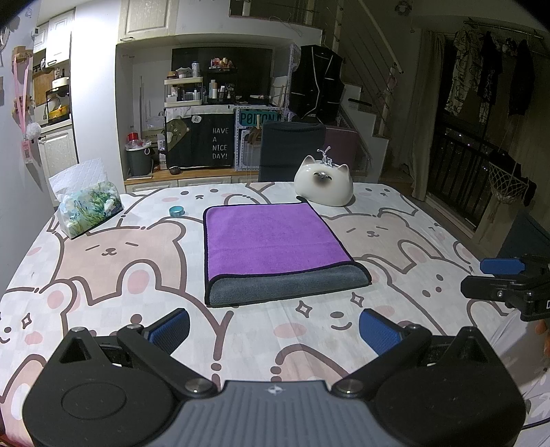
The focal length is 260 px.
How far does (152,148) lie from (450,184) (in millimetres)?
3324

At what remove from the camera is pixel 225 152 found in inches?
84.98

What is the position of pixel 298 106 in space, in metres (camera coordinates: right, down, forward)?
(0.208, -1.233, 1.929)

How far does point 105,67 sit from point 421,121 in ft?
11.045

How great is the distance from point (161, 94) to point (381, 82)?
2148 millimetres

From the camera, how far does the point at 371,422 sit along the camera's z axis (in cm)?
4.6

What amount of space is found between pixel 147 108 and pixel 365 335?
106.03 inches

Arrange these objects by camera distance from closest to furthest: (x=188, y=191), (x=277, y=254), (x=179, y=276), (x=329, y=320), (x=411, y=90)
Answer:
(x=329, y=320) < (x=179, y=276) < (x=277, y=254) < (x=188, y=191) < (x=411, y=90)

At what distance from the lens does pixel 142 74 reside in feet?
5.784

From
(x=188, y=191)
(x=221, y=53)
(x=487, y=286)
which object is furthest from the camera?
(x=221, y=53)

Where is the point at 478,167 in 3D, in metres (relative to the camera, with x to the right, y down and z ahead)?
(2.251, -0.920, 2.055)

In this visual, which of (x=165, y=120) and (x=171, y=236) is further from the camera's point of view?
(x=165, y=120)

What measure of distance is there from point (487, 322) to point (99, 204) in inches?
37.46

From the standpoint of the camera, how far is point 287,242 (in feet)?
1.798

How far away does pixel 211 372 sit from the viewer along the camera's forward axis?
0.997 feet

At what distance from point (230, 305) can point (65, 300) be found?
0.315 metres

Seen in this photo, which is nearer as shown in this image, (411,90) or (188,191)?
(188,191)

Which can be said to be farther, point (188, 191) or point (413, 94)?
point (413, 94)

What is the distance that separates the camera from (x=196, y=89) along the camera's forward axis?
1.806 meters

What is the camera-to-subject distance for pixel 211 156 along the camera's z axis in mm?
2156

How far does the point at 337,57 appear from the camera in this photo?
1693 mm

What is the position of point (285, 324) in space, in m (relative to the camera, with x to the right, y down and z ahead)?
(0.017, 0.111, 0.381)

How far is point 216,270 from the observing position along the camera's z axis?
0.456 metres
